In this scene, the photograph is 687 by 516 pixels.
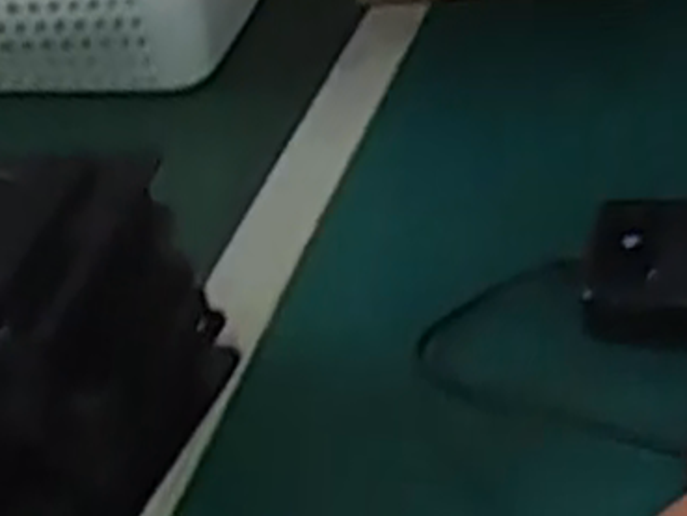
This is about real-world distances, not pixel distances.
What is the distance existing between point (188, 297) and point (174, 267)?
0.052 ft

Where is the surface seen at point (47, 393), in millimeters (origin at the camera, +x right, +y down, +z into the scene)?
(-100, 46, 506)

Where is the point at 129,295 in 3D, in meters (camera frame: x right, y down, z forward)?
(-0.079, 0.014, 0.553)

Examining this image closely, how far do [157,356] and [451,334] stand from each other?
0.395 feet

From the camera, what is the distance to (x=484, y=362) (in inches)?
23.16

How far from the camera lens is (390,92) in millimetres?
807

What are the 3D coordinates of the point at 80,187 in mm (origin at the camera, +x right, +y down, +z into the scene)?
(-93, -25, 527)

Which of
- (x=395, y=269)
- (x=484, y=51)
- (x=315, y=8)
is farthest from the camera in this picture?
(x=315, y=8)

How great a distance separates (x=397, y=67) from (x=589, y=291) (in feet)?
0.853

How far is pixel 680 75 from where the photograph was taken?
842mm

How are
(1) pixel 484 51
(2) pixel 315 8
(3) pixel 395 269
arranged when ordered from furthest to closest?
(2) pixel 315 8, (1) pixel 484 51, (3) pixel 395 269

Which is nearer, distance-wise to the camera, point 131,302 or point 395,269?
point 131,302

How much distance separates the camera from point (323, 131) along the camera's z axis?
0.783 metres

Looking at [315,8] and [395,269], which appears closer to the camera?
[395,269]

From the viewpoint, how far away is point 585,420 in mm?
527

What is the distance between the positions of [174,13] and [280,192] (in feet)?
0.416

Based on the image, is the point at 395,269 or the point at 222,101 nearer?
the point at 395,269

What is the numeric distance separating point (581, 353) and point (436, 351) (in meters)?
0.058

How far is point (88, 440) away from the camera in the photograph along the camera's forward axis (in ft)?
1.707

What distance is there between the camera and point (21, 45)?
83.3 cm

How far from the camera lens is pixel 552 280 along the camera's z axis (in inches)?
24.11

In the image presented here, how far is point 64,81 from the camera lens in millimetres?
854

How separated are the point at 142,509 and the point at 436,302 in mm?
211
